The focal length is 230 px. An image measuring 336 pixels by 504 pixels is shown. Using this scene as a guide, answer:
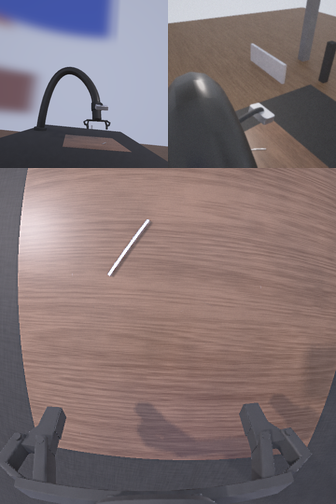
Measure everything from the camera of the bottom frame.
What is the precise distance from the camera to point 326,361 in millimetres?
195

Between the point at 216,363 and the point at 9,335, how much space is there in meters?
0.185

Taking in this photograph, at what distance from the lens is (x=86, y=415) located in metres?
0.198

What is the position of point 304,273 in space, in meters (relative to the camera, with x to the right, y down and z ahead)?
(0.120, -0.054, 0.173)

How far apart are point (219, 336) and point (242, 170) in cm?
14.1

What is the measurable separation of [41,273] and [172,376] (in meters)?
0.139

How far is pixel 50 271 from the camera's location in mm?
164

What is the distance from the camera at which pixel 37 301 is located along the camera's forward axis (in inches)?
6.67

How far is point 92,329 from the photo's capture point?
0.178m

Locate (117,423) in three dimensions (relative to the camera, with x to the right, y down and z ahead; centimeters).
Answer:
(-4.5, 8.1, 20.1)

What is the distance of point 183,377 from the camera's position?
0.627 ft

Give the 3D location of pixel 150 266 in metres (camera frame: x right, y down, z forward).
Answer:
(-0.013, -0.052, 0.168)

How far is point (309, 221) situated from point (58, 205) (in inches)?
8.41

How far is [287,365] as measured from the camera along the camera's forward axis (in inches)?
7.62

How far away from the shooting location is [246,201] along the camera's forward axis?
0.157m

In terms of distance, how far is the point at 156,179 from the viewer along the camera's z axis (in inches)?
5.92
